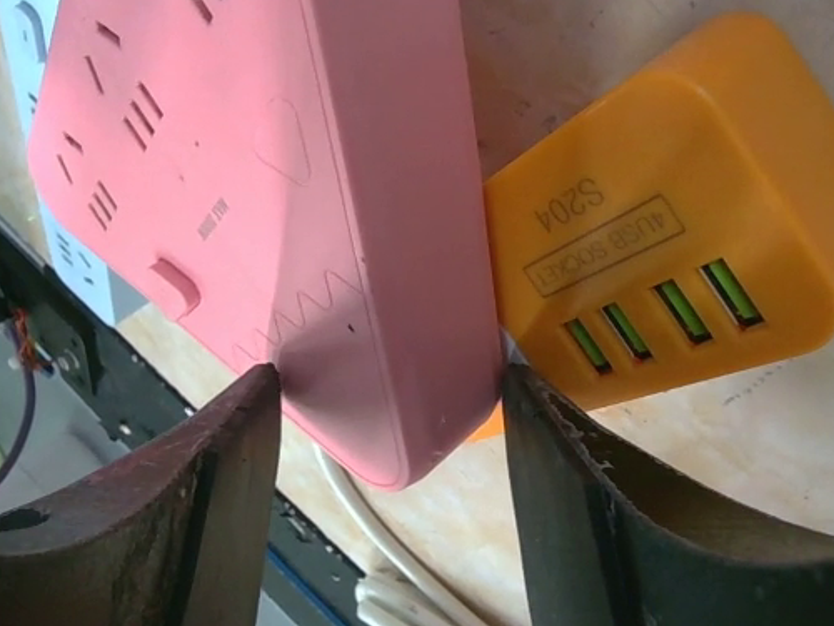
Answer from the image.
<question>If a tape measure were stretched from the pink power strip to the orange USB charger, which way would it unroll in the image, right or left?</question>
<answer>Right.</answer>
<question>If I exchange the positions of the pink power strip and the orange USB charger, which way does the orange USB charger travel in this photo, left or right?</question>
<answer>Left.</answer>
